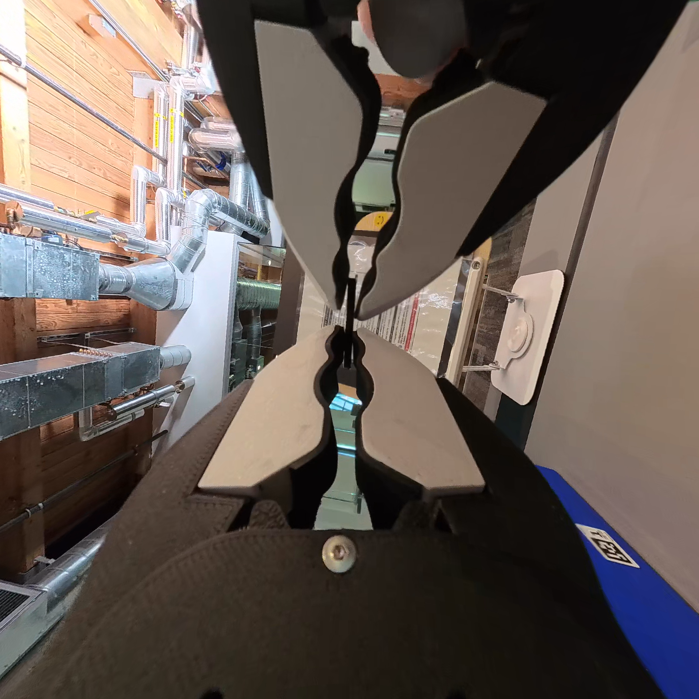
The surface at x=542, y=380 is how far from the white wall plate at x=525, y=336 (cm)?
9.0 centimetres
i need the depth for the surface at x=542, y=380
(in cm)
45.4 centimetres
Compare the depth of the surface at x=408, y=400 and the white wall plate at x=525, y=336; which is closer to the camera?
The surface at x=408, y=400
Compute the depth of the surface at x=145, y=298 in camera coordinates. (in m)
2.428 metres
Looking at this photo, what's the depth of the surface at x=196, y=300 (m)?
2.892 metres
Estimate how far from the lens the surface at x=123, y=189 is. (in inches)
107.1 inches
